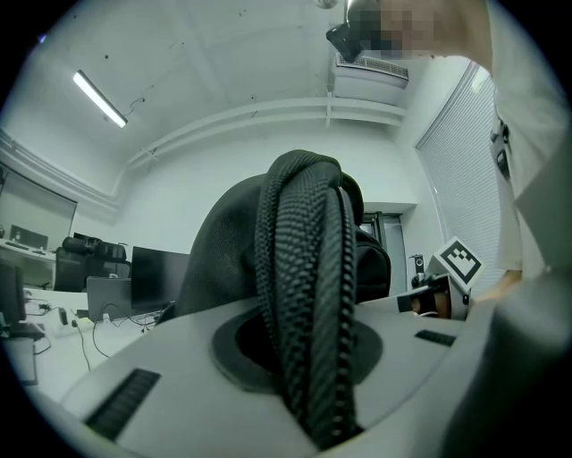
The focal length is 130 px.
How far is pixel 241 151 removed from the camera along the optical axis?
5.325 ft

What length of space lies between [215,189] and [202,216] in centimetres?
36.4

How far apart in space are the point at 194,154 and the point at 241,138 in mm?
855

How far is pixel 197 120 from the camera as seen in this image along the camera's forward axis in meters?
1.27

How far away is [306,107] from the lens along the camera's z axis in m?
1.25

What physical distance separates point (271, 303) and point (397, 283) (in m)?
1.87

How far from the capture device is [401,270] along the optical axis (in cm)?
129.1

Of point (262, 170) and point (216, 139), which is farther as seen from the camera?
point (216, 139)

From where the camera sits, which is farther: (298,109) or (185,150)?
(185,150)

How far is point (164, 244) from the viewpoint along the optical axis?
1.41 m

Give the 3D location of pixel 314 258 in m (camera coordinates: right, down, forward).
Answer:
(0.013, 0.014, 0.063)

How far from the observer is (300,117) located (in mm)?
1305

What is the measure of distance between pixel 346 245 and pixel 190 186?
83.54 inches

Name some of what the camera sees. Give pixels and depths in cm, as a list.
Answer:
- woven strap [299,269]: 6.2 cm

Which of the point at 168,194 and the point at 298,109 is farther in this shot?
the point at 168,194

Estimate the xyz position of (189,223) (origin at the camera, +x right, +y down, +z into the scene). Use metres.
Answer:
(-1.182, -0.060, 1.431)

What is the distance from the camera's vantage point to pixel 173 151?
1.93 m

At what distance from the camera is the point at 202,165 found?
166.5 cm
